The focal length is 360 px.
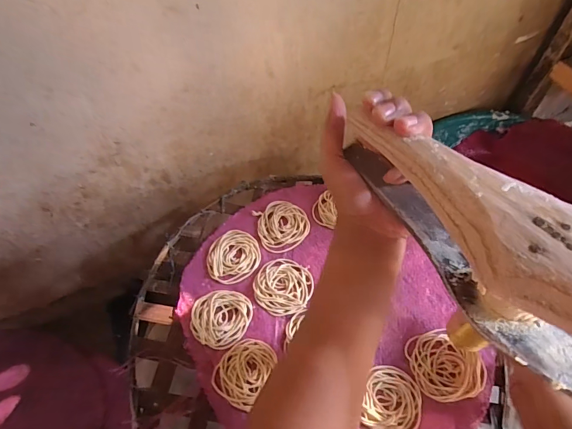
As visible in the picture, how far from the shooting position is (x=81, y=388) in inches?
25.40

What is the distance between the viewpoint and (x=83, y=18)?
370 mm

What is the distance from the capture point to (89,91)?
42.4cm

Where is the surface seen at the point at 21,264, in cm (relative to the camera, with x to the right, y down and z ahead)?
(-41.4, 7.8, 57.1)

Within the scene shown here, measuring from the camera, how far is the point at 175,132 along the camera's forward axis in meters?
0.522

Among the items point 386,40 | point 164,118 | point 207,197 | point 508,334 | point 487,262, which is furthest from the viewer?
point 207,197

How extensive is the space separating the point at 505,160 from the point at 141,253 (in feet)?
2.538

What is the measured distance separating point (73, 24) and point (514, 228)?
16.88 inches

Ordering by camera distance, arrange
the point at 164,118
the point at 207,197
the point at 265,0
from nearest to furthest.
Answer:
the point at 265,0
the point at 164,118
the point at 207,197

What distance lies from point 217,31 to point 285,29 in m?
0.093

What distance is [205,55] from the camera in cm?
46.0

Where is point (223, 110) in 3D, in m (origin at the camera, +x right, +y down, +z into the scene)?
(-0.090, -0.150, 0.528)

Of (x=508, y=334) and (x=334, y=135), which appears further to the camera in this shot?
(x=334, y=135)

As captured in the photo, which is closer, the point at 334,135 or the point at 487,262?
the point at 487,262

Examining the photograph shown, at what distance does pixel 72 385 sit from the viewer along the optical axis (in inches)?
25.64

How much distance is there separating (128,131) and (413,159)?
1.290 feet

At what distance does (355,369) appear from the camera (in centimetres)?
27.8

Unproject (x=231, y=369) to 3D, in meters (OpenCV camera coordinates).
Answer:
(-0.058, 0.165, 0.388)

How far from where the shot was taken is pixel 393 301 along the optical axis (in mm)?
432

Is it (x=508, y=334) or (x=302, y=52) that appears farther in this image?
(x=302, y=52)

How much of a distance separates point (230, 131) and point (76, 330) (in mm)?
479

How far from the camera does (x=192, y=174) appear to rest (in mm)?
591

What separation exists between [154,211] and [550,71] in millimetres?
809
